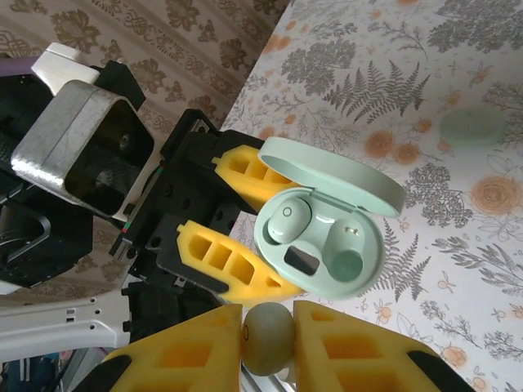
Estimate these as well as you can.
<question>Hmm, which would you say is smaller in real life, the earbud or the mint-green charging case at (x=335, y=260)?</question>
<answer>the earbud</answer>
<question>Direction in the image for moving the lid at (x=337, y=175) to the mint-green charging case at (x=335, y=260)? Answer up or down.</question>
<answer>down</answer>
<question>The earbud at (x=291, y=218) needs to end up where the mint-green charging case at (x=335, y=260) is; how far left/right, up/down and forward/back should it go by the camera's axes? Measure in mm.</question>
<answer>right: 17 millimetres; down: 17 millimetres; back: 8 millimetres</answer>
